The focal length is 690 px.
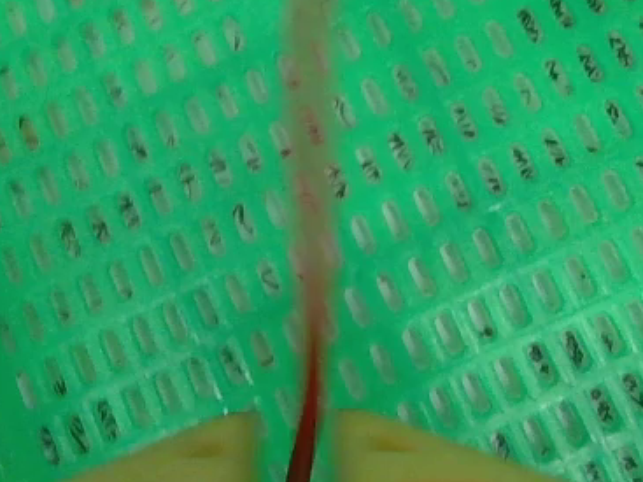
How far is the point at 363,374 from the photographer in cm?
13.2

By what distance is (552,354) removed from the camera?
131 millimetres

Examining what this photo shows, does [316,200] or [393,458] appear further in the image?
[316,200]

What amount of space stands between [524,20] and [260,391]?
88 mm

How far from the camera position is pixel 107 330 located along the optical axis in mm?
133

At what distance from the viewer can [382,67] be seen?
13.2 centimetres

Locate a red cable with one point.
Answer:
(314,202)

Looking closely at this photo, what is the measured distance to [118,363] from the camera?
13.2 centimetres

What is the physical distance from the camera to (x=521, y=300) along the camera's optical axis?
131mm

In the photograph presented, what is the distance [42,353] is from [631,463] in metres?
0.112

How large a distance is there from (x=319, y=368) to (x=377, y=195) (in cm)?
3.5

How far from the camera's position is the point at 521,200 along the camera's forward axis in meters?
0.132

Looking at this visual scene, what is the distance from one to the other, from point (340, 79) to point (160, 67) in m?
0.036

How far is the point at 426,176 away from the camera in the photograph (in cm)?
13.2

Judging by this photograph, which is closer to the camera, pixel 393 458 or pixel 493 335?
pixel 393 458

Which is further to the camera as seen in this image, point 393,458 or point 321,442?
point 321,442

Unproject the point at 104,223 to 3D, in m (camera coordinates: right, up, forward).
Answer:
(-0.043, 0.003, 0.133)

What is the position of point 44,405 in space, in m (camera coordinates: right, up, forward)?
(-0.054, -0.032, 0.132)
